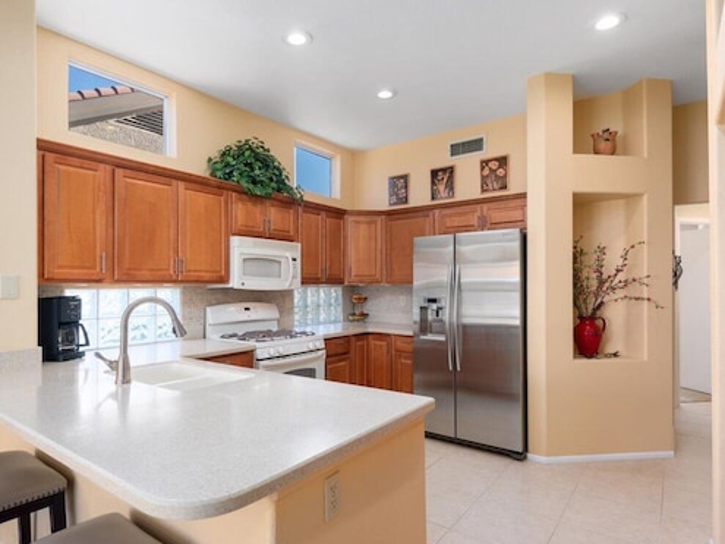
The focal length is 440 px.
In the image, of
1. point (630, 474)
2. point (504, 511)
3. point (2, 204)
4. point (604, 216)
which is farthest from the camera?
point (604, 216)

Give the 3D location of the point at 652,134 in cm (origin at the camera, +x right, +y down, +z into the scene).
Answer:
(222, -105, 355)

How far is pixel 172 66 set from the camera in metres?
3.20

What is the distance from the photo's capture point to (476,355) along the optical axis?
142 inches

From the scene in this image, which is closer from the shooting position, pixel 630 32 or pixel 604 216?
pixel 630 32

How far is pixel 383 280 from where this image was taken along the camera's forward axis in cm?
463

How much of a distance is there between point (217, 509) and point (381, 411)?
0.69m

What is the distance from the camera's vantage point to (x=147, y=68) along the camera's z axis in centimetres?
322

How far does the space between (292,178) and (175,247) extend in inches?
69.4

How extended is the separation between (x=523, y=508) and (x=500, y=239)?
6.18 feet

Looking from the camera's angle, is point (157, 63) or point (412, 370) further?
point (412, 370)

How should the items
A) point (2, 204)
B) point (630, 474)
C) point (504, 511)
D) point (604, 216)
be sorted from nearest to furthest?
point (2, 204), point (504, 511), point (630, 474), point (604, 216)

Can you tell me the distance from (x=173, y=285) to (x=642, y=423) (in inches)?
146

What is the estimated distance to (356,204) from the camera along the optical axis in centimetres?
534

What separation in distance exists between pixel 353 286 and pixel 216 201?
229cm

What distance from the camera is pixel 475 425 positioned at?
11.8ft

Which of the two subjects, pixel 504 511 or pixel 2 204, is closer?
pixel 2 204

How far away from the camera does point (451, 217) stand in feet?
14.0

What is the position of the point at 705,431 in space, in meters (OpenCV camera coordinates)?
(3.09, 1.45, 4.08)

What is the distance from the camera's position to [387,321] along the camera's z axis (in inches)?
198

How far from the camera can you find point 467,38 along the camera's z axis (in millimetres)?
2954

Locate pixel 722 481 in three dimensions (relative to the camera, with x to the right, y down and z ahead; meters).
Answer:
(1.62, 0.95, 2.03)

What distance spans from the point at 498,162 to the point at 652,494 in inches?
116
